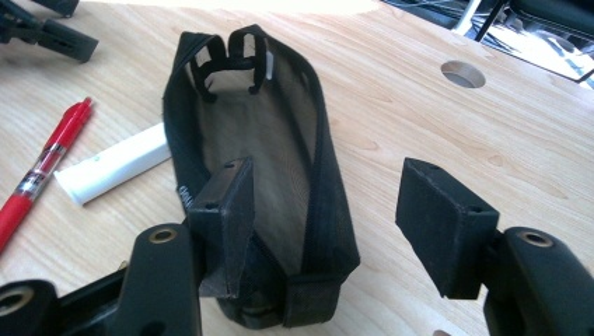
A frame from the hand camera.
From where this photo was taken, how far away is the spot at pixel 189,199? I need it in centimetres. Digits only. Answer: 11.9
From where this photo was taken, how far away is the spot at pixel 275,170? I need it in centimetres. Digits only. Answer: 23.1
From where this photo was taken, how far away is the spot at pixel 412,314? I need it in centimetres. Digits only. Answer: 18.0
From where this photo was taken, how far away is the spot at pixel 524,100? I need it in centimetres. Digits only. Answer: 32.3
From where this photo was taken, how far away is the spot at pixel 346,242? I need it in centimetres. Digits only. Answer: 13.4
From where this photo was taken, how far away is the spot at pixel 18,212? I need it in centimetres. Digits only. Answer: 18.4
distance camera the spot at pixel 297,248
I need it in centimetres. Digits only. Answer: 19.6
